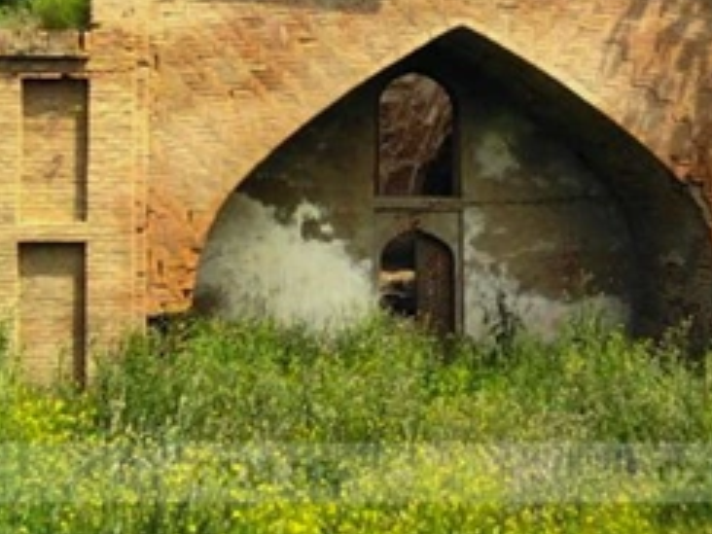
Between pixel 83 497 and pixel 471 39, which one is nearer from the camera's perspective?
pixel 83 497

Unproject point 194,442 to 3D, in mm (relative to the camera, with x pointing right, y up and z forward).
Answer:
(-1126, -1221, 9761)

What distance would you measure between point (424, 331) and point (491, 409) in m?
3.26

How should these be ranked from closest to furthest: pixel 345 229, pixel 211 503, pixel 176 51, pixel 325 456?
pixel 211 503 → pixel 325 456 → pixel 176 51 → pixel 345 229

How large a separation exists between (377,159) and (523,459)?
194 inches

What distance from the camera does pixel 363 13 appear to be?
11.8 metres

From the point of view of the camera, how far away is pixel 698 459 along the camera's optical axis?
10.1m

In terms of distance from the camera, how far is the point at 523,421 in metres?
10.4

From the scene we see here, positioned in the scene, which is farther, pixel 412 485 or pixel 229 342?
pixel 229 342

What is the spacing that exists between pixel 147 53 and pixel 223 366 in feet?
8.97

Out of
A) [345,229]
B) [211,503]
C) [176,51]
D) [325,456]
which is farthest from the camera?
[345,229]

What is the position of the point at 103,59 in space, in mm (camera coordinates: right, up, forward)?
(-2101, 1739, 11388)

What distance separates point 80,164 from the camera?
11.6 metres

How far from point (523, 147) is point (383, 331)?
2.83 meters

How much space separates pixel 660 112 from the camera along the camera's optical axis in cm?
1247

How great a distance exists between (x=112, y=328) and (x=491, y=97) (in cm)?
471

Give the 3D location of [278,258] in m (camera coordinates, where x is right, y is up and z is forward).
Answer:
(-0.76, 0.10, 13.57)

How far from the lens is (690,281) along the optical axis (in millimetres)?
13366

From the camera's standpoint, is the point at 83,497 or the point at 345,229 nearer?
the point at 83,497

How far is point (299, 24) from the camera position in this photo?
11.7 meters

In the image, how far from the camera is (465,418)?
33.8 feet

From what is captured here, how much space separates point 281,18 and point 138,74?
4.30 ft

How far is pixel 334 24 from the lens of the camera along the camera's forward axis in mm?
11767
